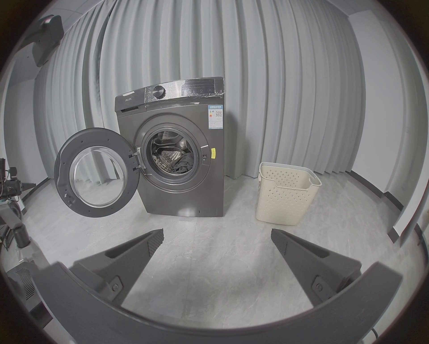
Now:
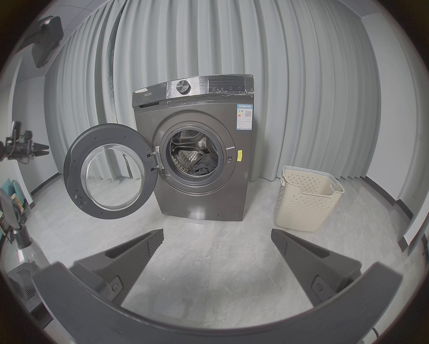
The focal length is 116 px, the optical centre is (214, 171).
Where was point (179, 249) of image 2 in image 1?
[162, 245]
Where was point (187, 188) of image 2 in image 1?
[168, 186]
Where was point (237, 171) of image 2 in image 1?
[213, 168]
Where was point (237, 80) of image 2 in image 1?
[208, 82]
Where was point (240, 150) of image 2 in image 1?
[213, 148]
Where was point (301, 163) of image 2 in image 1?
[283, 160]
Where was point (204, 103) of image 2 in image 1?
[178, 105]
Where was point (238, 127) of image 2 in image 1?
[210, 127]
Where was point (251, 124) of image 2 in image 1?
[222, 123]
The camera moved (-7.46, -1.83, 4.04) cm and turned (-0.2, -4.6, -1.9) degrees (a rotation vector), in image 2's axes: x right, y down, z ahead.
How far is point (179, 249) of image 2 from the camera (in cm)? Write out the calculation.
Same point in image 1: (162, 245)
Lens distortion: too large to triangulate
Depth by eye ≈ 58.4 cm
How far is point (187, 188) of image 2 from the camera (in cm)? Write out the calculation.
Same point in image 1: (168, 186)
Lens distortion: small
Corrected for the turn = (168, 186) rotated by (0.2, 4.6, 1.9) degrees = (178, 184)
Parallax in x = 178 - 187 = -9 px, too small to triangulate
Depth by eye ≈ 66.8 cm
